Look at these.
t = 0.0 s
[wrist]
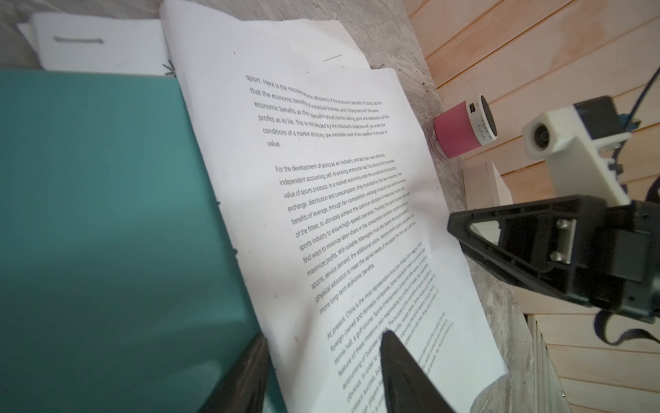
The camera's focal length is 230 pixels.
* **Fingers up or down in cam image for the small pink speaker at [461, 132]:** Up
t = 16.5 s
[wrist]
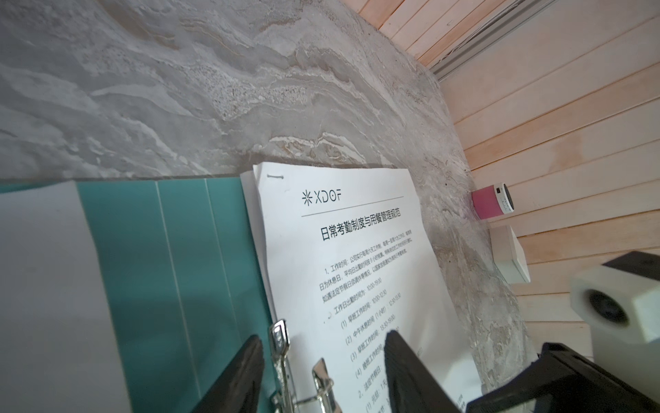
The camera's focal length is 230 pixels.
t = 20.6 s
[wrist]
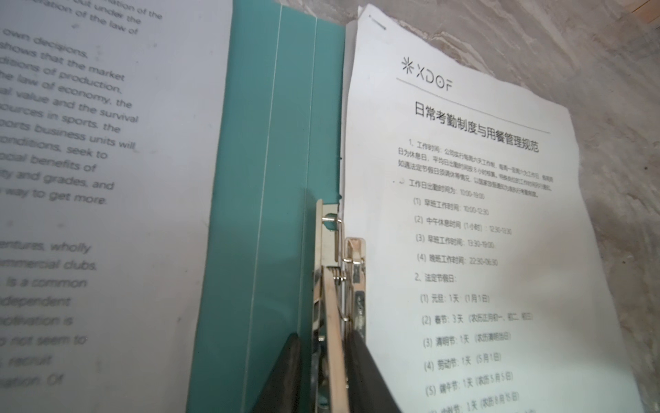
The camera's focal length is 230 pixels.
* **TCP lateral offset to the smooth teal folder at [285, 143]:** Left 17 millimetres
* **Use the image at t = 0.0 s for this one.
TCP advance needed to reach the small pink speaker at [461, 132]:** 250 millimetres
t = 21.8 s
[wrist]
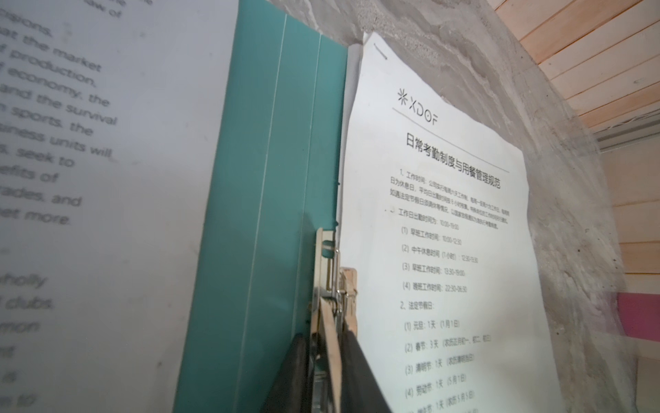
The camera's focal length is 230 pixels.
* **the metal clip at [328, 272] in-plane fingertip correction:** Right 3 millimetres / up 17 millimetres
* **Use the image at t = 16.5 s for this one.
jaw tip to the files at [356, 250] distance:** 93 millimetres
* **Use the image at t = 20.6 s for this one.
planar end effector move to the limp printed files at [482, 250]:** Right 99 millimetres / up 5 millimetres
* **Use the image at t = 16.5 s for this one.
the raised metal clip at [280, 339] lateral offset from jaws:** Left 19 millimetres
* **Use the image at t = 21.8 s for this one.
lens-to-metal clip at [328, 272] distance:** 106 millimetres
